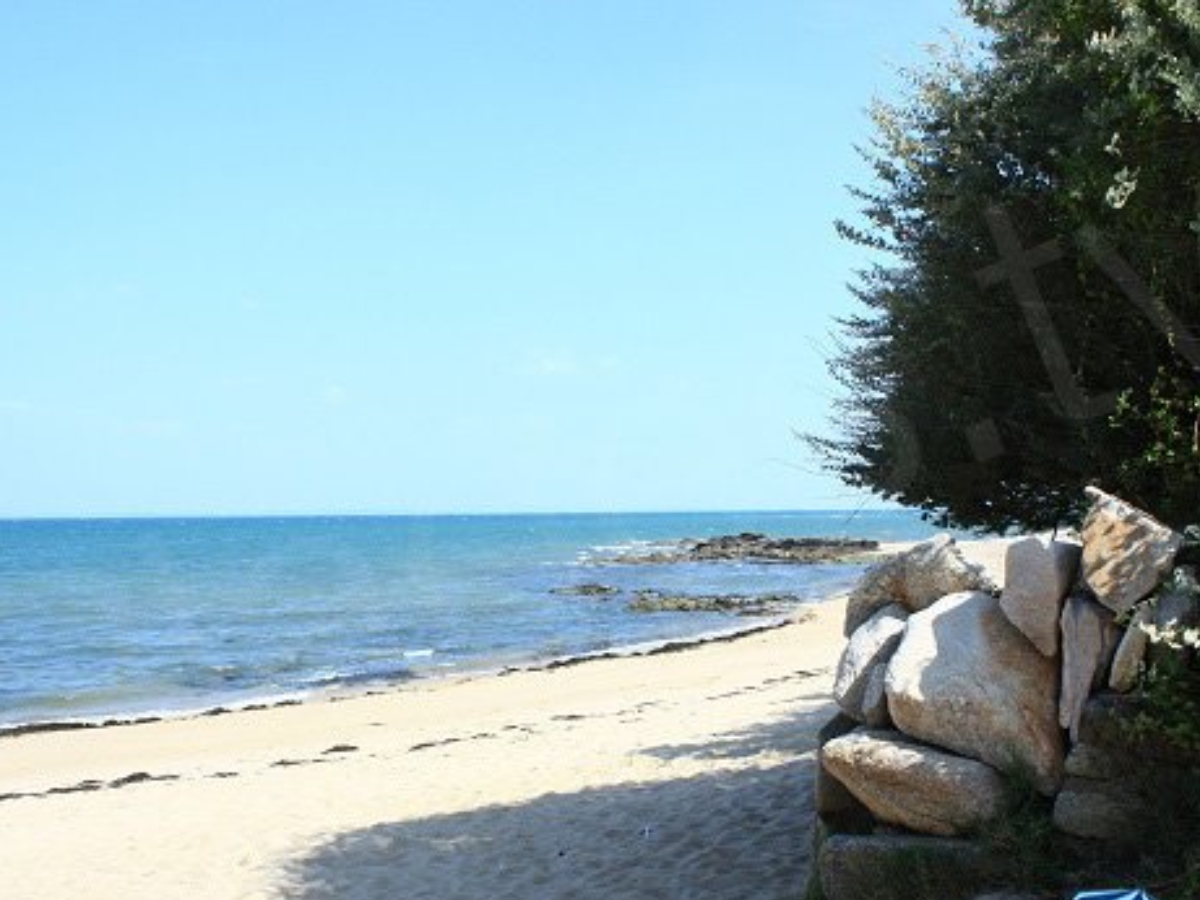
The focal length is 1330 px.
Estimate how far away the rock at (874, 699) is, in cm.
693.4
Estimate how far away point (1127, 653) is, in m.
5.881
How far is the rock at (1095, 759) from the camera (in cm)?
602.7
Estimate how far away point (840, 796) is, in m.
6.996
